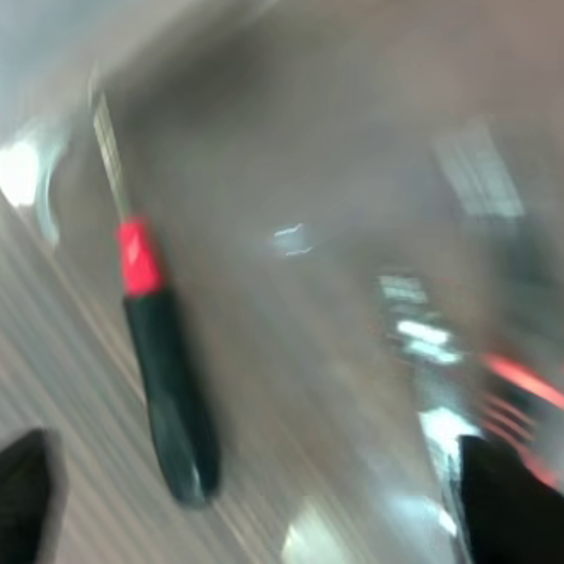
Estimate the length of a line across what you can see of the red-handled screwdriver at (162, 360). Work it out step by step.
True size ≈ 14.4 cm
Endpoints: (90, 94), (202, 505)
Apparent size = √((202 - 90)² + (505 - 94)²) = 426 px
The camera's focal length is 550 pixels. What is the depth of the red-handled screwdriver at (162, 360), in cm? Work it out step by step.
Depth = focal length × true size / apparent size = 550 × 14.4 / 426 = 18.6 cm
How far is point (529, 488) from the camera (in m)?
0.071
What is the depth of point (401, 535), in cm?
19.5
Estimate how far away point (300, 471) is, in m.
0.197
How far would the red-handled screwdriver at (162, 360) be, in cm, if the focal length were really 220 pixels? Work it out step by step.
Depth = focal length × true size / apparent size = 220 × 14.4 / 426 = 7.4 cm
